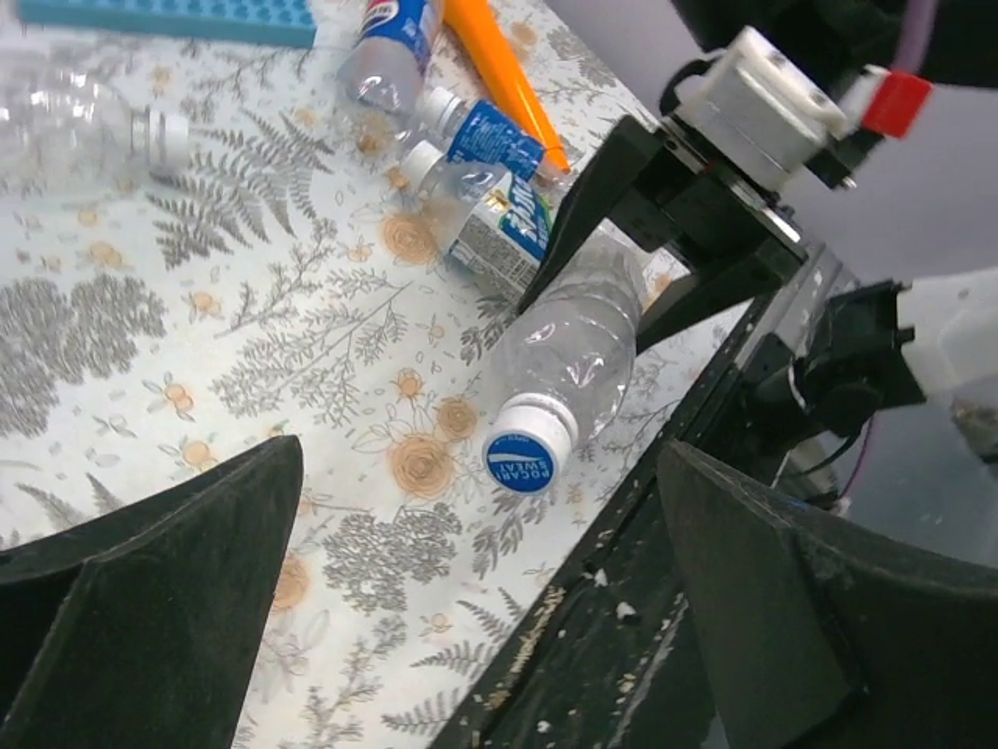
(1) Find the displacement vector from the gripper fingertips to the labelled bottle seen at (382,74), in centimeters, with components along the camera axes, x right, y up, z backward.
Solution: (-7.0, 22.7, -26.7)
